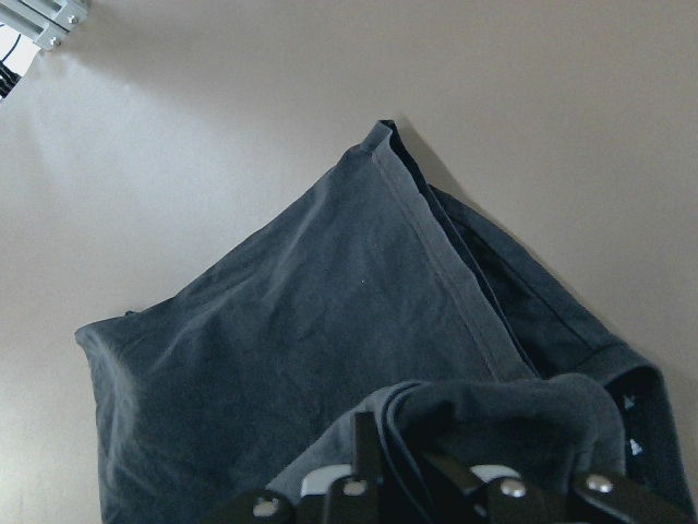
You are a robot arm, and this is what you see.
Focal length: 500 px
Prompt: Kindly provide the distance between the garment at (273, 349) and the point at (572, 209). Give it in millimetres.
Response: The straight-line distance between the garment at (273, 349) and the point at (572, 209) is 189 mm.

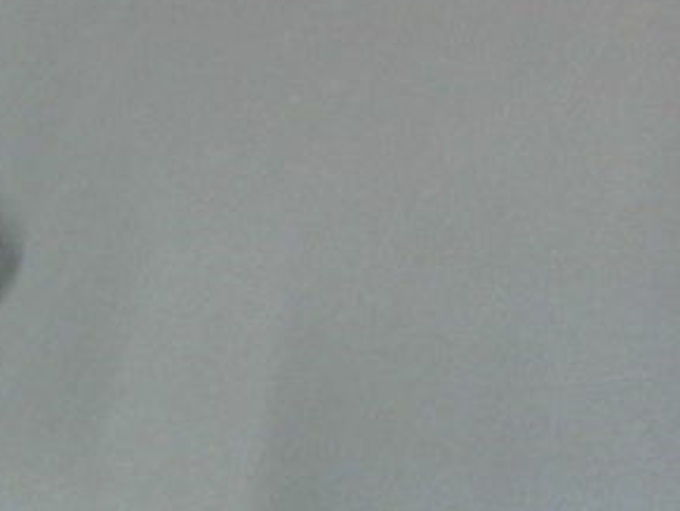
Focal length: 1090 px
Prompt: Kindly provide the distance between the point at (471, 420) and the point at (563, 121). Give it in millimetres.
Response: The straight-line distance between the point at (471, 420) and the point at (563, 121) is 70 mm.

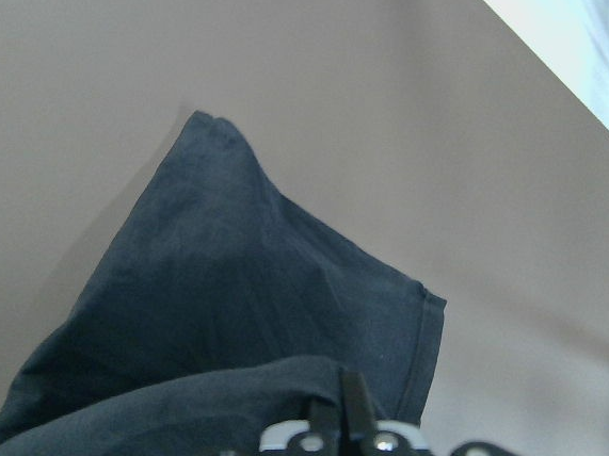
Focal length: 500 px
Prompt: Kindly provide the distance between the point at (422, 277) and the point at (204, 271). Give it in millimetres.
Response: The straight-line distance between the point at (422, 277) and the point at (204, 271) is 252 mm.

